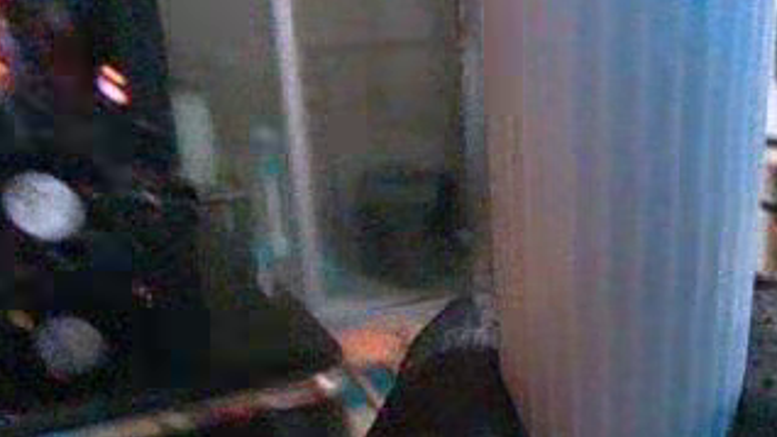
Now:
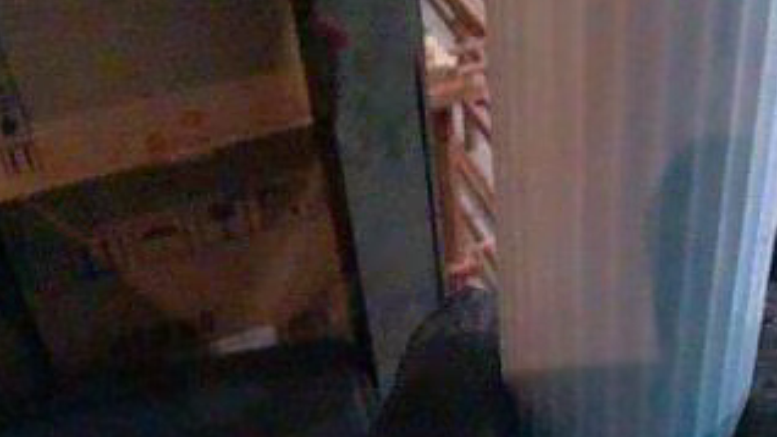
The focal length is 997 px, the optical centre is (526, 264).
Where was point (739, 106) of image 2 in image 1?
moved
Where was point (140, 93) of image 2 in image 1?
out of view
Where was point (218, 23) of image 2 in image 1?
out of view
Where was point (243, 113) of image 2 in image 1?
out of view
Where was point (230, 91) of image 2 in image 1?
out of view
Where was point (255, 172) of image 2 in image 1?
out of view
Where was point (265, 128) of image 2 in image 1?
out of view
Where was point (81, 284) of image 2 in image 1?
out of view
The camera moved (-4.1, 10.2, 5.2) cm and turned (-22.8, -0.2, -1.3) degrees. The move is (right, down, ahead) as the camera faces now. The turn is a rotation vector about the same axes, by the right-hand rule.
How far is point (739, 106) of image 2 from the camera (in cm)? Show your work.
Match in image 1: it moved, so can't triangulate
Estimated depth ≈ 6.4 cm
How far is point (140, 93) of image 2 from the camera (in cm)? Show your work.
Match in image 1: out of view, so can't triangulate
Estimated depth ≈ 72.4 cm
